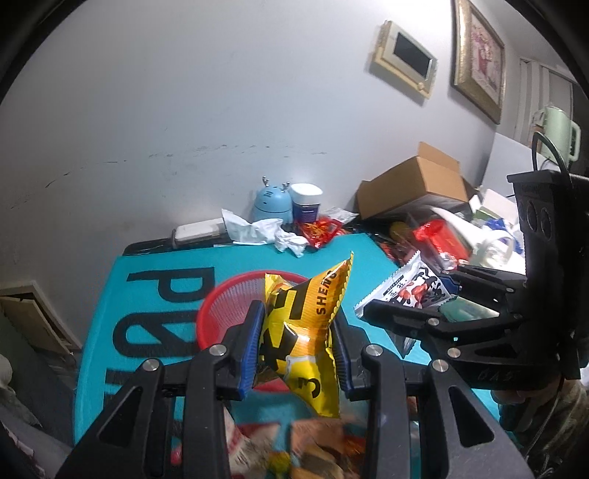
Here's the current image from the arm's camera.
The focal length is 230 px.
How far is pixel (x=440, y=261) from me, looking through this camera? In mm, please. No need to be exact. Digits only. Answer: 405
How far is pixel (x=133, y=245) from me, looking through this camera? In mm, please. No need to be exact. Digits only. Answer: 430
How far is pixel (x=199, y=267) from me, looking through this camera? In mm, please. No need to be exact. Digits only. Answer: 390
How far is pixel (x=318, y=281) from me, looking through this camera? In mm, please. No need to be exact. Digits only. Answer: 106
How far is pixel (x=365, y=247) from me, looking through this camera? In mm, please. No need to be exact. Digits only. Answer: 496
How far is pixel (x=141, y=238) from me, looking through this camera? In mm, please. No need to be exact. Digits only. Answer: 453
how far apart pixel (x=440, y=261) and pixel (x=318, y=281)
In mm, please. No need to be exact. Digits only. Answer: 422
Give me the depth of pixel (x=256, y=318). In mm, please. No need to be exact. Digits only. Answer: 101
